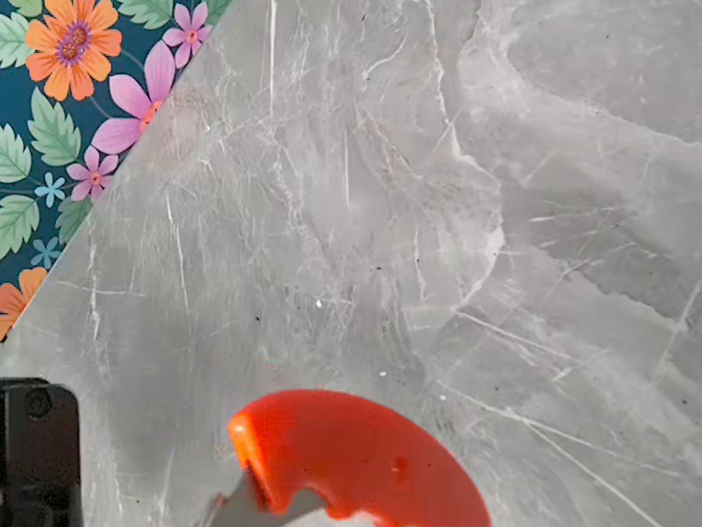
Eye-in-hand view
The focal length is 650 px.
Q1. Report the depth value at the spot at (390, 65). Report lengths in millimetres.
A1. Maybe 499 millimetres.

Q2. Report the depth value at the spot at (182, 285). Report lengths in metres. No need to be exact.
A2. Depth: 0.50 metres.

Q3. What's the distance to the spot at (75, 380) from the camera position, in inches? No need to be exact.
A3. I'd say 20 inches.

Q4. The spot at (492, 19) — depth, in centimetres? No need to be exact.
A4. I'd estimate 47 centimetres.

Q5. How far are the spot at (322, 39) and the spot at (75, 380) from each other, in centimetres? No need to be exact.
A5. I get 33 centimetres.

